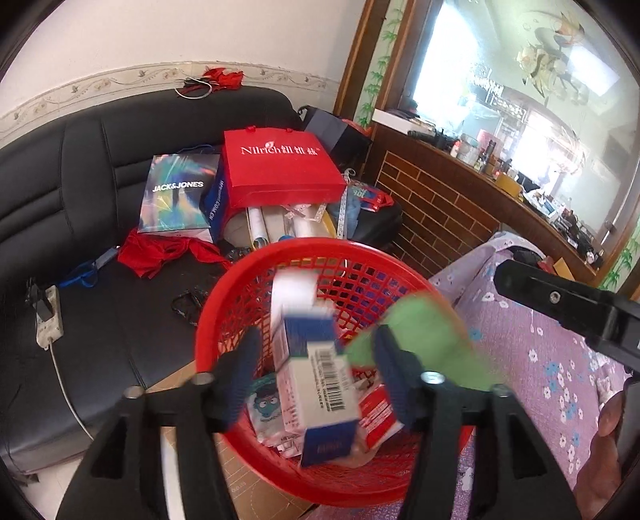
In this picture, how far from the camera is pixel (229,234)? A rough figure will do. 72 centimetres
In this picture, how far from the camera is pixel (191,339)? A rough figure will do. 48 centimetres
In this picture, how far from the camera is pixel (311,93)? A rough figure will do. 119 centimetres
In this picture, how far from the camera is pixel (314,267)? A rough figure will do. 22 centimetres
